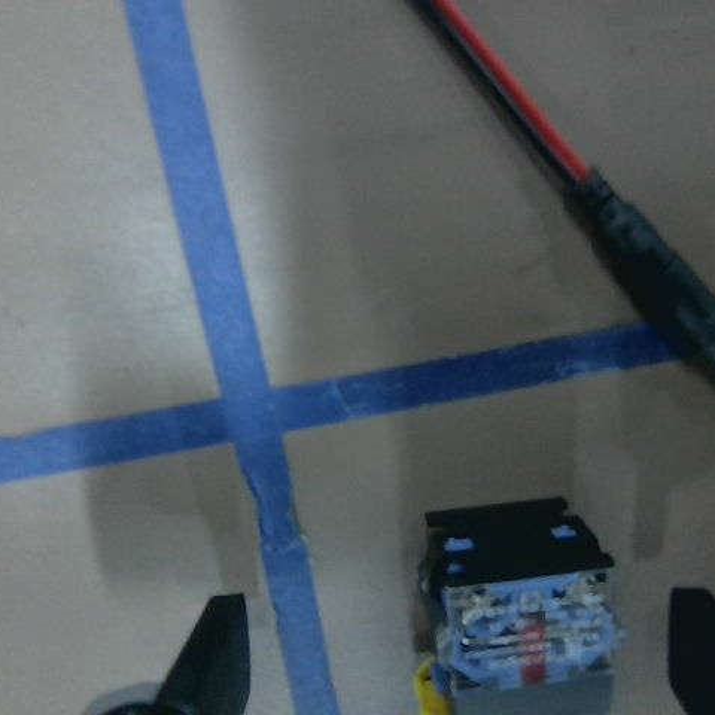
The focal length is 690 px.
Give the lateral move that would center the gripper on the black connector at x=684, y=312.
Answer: 0.046 meters to the right, approximately.
